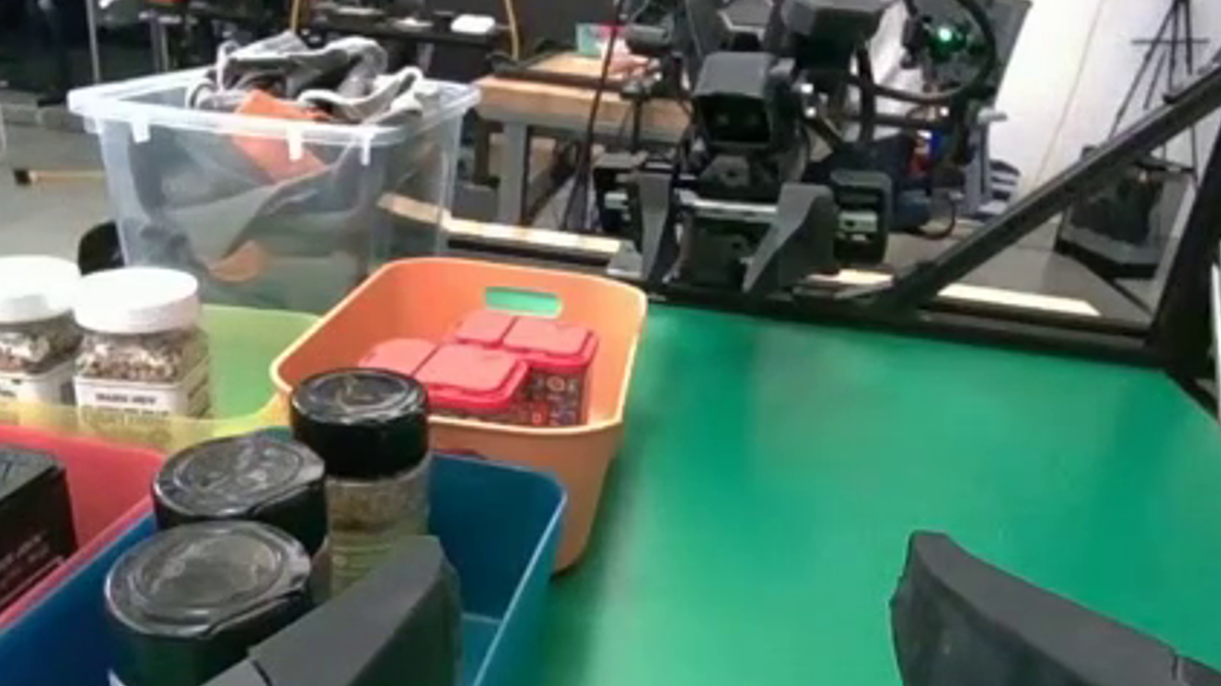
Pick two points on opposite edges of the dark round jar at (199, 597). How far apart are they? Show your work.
Actual size ≈ 4.2 cm
Endpoints: (117, 647), (293, 541)
Size in pixels = √((293 − 117)² + (647 − 541)²) = 205 px
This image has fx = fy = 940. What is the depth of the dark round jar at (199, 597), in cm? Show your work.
Distance from the camera = focal length × actual size ÷ size in pixels = 940 × 4.2 ÷ 205 = 19.3 cm
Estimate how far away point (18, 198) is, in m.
4.188
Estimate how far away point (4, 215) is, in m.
3.957
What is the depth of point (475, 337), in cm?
41.7
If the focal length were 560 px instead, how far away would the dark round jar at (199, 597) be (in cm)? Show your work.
Distance from the camera = focal length × actual size ÷ size in pixels = 560 × 4.2 ÷ 205 = 11.5 cm
